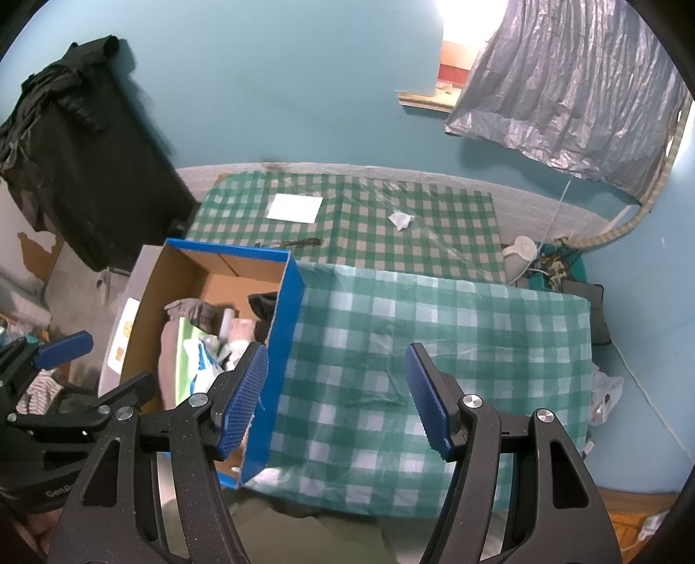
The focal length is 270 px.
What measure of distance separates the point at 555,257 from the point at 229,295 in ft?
4.676

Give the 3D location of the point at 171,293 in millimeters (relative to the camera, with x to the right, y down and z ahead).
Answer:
(-280, 21, 395)

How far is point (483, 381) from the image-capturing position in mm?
347

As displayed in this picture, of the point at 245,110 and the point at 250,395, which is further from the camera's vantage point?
the point at 245,110

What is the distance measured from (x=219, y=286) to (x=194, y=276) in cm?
5.9

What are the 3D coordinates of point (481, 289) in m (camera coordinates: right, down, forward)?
(0.247, 0.015, 0.409)

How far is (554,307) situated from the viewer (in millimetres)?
375

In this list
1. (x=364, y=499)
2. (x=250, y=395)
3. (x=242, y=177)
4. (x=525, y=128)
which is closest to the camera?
(x=250, y=395)

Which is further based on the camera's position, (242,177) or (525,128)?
(242,177)

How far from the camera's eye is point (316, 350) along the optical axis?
392 millimetres

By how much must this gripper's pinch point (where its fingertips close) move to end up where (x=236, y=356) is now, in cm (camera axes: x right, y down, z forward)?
(-14.1, 7.0, 21.7)

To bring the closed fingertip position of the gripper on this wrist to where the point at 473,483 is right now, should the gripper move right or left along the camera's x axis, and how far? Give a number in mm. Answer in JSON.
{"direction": "right", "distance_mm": 31}

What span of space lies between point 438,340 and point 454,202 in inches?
26.88

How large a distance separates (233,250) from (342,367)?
0.229m

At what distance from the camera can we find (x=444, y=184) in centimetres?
90.5

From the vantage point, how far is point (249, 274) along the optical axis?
428 mm

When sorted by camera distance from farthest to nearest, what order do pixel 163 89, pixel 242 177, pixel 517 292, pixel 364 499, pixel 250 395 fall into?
1. pixel 242 177
2. pixel 163 89
3. pixel 517 292
4. pixel 364 499
5. pixel 250 395

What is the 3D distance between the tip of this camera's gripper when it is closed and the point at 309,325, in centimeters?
28.4

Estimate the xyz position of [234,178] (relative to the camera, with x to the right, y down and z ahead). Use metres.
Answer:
(-0.428, -0.428, 1.012)

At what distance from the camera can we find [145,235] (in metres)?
0.966

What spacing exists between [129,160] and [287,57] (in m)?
0.739

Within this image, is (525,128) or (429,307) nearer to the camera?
(429,307)

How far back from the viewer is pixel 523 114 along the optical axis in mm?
511

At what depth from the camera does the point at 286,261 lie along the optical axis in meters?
0.355

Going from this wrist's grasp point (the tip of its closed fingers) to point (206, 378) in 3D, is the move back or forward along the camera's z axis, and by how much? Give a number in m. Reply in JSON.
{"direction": "forward", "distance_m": 0.183}

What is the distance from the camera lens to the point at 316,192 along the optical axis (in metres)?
0.945

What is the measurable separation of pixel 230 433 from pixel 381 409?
326 millimetres
